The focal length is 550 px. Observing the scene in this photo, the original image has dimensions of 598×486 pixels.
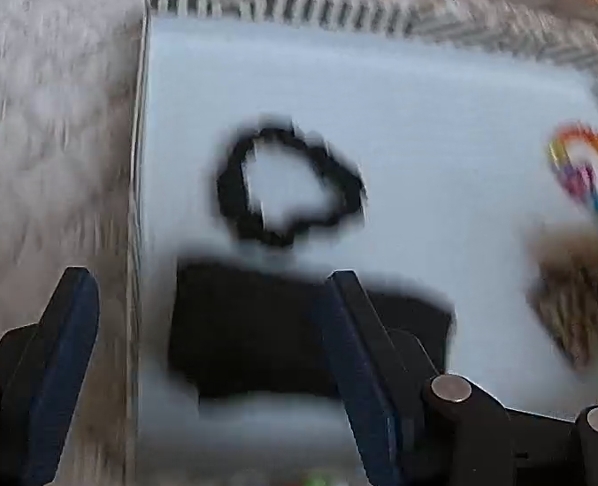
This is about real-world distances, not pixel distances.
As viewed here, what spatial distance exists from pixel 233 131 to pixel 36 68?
0.361ft

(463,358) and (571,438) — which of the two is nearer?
(571,438)

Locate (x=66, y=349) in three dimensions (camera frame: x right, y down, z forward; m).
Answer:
(-0.039, 0.020, 0.087)

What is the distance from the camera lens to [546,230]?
274mm

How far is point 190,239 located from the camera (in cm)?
21.8

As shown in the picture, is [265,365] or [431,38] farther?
[431,38]

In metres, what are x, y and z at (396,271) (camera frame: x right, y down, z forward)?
(0.043, 0.013, 0.237)

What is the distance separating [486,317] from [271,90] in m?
0.15

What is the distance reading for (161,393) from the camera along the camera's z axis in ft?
0.61

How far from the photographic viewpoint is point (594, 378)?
0.24m

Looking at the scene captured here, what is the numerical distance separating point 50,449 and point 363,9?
0.881 ft

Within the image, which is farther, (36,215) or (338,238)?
(338,238)

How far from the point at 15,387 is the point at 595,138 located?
360mm

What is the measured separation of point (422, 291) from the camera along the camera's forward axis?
9.29 inches

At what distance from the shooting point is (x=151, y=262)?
20.9 centimetres

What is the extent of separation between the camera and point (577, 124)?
330mm

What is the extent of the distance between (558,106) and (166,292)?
0.931 feet

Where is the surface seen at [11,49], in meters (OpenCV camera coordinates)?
(-0.153, -0.102, 0.250)

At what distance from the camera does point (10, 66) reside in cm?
24.3

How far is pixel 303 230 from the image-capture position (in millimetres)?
234

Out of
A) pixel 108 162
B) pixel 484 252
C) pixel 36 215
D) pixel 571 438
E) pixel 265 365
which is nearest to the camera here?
pixel 571 438

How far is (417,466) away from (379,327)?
2.9 centimetres

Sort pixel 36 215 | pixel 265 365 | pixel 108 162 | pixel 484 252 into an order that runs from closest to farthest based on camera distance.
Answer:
1. pixel 265 365
2. pixel 36 215
3. pixel 108 162
4. pixel 484 252
